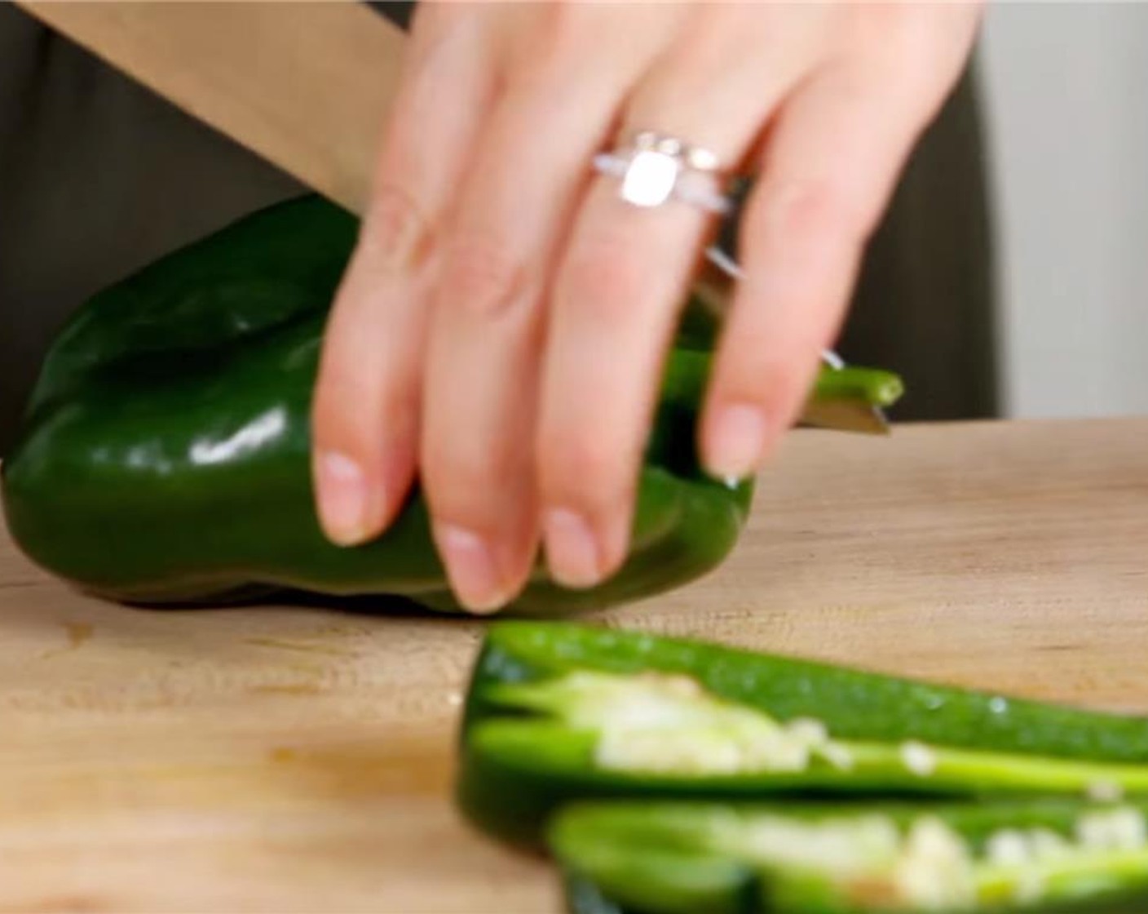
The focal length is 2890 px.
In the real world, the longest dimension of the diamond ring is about 2 centimetres.
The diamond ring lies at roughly 38 centimetres from the camera.
